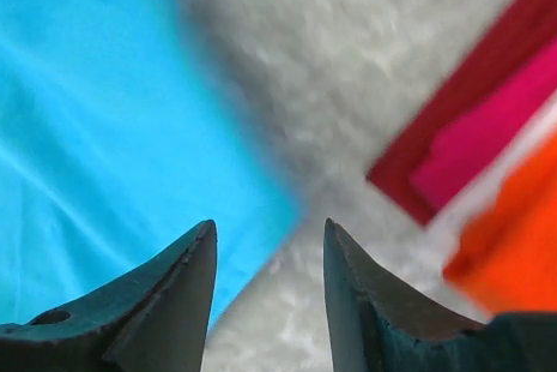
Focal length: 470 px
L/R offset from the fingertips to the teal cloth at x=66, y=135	11.9 cm to the left
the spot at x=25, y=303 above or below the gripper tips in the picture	below
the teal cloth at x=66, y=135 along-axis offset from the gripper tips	10.5 cm
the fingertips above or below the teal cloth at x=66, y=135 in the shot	below
